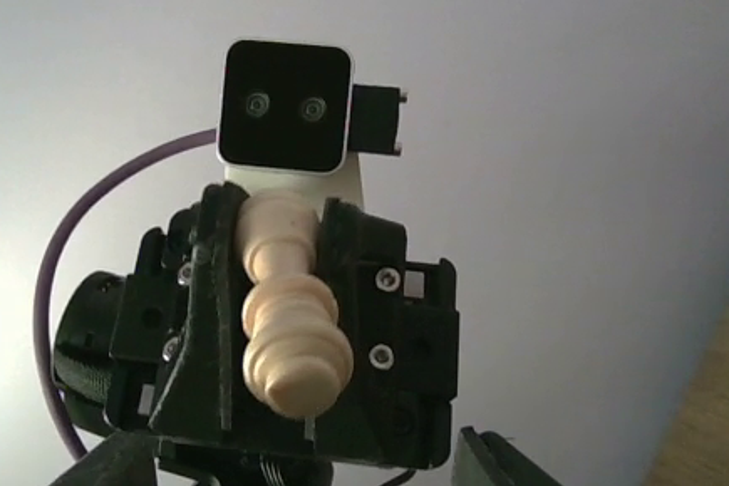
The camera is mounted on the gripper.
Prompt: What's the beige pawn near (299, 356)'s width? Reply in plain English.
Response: Width-wise, the beige pawn near (299, 356) comes in at 1.5 cm.

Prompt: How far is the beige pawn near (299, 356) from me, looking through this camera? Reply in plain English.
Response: The estimated depth of the beige pawn near (299, 356) from the camera is 9.6 cm.

